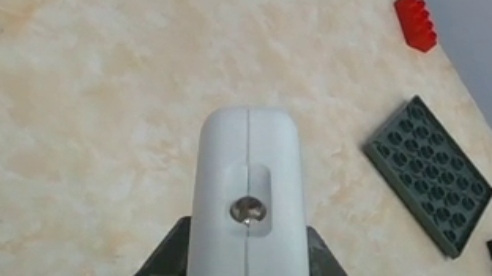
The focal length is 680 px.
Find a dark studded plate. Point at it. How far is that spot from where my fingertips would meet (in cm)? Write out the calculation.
Where the fingertips would meet: pixel (246, 241), depth ≈ 14.9 cm
Dark studded plate: pixel (428, 169), depth ≈ 64.6 cm
Ahead = object depth - fingertip depth = 64.6 - 14.9 = 49.7 cm
Right of the fingertips ≈ 17.2 cm
Down from the fingertips ≈ -0.4 cm
Distance = sqrt(ahead^2 + right^2 + down^2) = sqrt(49.7^2 + 17.2^2 + (-0.4)^2) = 52.6 cm
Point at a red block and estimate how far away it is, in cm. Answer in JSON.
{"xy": [413, 14], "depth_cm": 77.3}
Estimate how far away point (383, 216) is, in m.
0.582
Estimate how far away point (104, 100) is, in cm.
45.3
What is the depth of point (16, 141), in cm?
39.6
